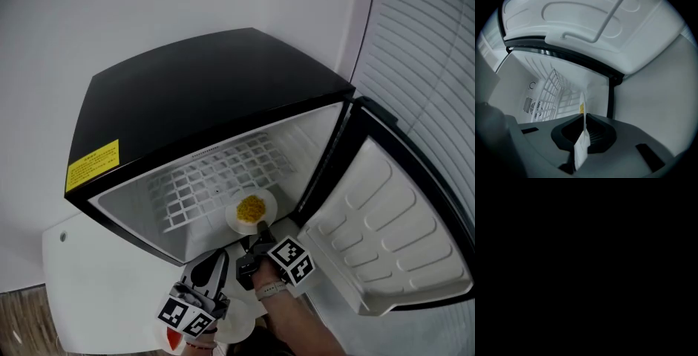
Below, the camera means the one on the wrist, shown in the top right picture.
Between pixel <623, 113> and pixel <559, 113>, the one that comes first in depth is pixel <623, 113>.
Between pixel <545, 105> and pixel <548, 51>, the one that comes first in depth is pixel <548, 51>.
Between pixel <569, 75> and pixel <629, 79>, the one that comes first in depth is pixel <629, 79>.
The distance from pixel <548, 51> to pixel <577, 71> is 9.6 cm.
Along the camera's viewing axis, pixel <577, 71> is 15.1 cm out.
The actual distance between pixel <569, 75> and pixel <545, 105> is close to 14.4 cm.
